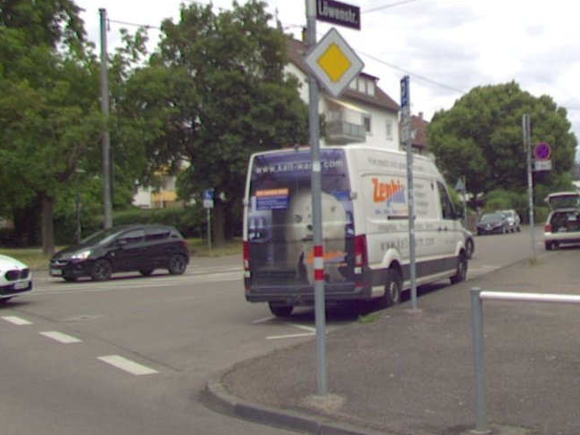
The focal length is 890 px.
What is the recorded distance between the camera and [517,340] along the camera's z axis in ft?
32.4

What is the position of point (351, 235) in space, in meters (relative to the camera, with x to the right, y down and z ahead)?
(0.87, 0.24, 12.31)

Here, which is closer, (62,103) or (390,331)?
(390,331)

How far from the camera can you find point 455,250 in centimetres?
1716

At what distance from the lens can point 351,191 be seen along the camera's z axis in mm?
12344

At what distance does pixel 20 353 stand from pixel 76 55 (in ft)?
87.3

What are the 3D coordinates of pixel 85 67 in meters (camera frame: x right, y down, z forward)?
(-7.81, -5.66, 35.55)

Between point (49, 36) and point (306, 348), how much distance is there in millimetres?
33631

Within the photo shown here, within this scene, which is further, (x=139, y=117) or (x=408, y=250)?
(x=139, y=117)

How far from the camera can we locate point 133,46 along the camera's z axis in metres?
36.6

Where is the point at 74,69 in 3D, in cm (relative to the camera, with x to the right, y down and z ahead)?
(-814, -548, 3507)

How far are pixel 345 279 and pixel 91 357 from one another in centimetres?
348

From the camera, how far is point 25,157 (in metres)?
33.3

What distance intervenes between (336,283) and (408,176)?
1791mm

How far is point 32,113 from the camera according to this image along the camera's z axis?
3414 cm

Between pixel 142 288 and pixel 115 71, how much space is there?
12.1 meters

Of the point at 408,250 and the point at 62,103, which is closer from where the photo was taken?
the point at 408,250

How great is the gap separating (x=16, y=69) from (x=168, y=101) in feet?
20.8

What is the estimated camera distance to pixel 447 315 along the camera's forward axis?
41.2 ft

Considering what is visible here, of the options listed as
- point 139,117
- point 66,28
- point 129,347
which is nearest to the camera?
point 129,347

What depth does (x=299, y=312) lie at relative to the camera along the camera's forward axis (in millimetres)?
12457

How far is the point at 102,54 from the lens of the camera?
34.5 m

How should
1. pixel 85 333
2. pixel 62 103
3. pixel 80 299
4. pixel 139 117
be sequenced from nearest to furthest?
pixel 85 333, pixel 80 299, pixel 62 103, pixel 139 117
